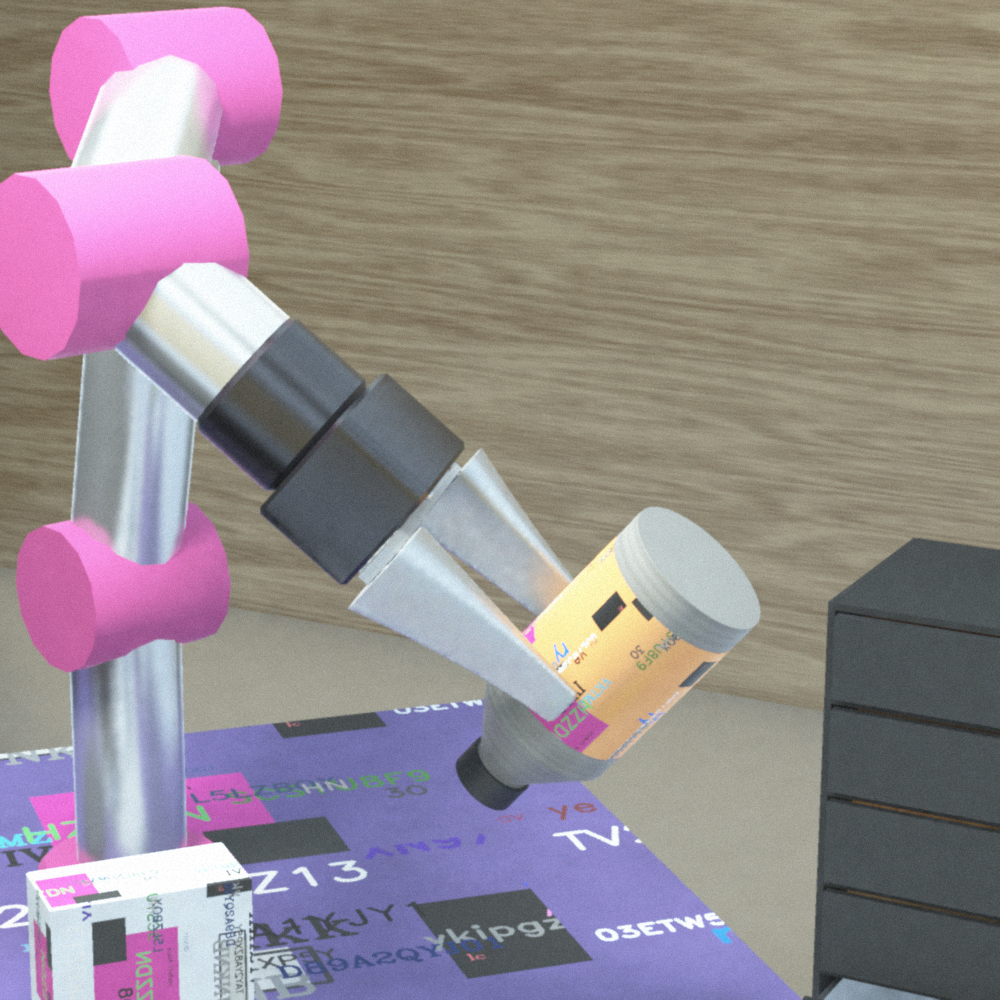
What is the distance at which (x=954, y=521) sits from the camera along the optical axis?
4076 millimetres

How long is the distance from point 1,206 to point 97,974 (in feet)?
1.012

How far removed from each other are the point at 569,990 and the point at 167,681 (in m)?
0.257

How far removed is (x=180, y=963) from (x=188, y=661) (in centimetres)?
344.6

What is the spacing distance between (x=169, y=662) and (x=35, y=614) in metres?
0.072

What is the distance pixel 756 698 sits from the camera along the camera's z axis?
14.124ft

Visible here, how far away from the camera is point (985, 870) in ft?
9.695

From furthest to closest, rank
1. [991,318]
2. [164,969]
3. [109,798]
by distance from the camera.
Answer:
1. [991,318]
2. [109,798]
3. [164,969]

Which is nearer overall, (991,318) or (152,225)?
(152,225)

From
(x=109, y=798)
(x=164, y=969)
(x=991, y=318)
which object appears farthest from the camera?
(x=991, y=318)

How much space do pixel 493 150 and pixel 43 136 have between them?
886mm

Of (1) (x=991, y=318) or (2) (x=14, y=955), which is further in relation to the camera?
(1) (x=991, y=318)

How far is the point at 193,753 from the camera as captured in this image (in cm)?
166.4

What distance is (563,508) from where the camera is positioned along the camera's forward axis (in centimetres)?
438.7

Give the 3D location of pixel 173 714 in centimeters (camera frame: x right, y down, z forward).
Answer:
(-16.8, 11.0, 138.5)

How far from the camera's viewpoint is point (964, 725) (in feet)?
9.641

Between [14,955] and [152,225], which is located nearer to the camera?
[152,225]

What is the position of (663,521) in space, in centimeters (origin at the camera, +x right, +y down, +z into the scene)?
(6.7, 0.9, 109.6)

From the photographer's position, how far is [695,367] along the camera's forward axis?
4216 mm

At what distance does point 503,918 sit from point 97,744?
9.30 inches

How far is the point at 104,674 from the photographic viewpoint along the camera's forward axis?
4.473ft

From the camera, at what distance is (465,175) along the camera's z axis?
4.325m

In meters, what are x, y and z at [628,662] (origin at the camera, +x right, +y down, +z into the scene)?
(0.051, 0.065, 1.074)
